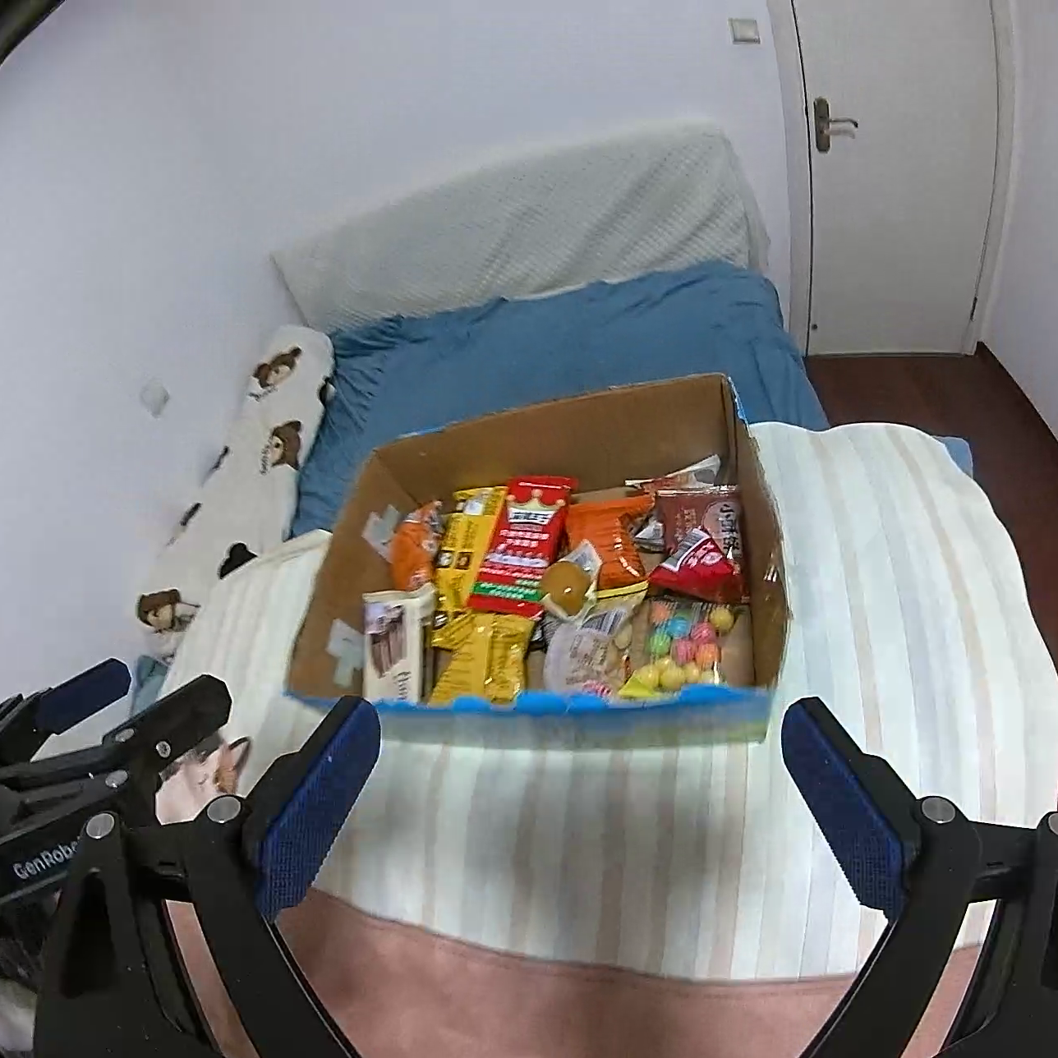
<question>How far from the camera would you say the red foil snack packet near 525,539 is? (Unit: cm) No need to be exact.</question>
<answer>Roughly 41 centimeters.</answer>
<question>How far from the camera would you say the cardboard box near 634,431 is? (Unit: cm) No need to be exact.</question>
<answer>Roughly 41 centimeters.</answer>
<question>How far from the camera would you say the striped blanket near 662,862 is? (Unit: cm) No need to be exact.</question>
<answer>Roughly 29 centimeters.</answer>
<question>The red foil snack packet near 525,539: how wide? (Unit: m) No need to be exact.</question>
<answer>I'd put it at 0.06 meters.</answer>
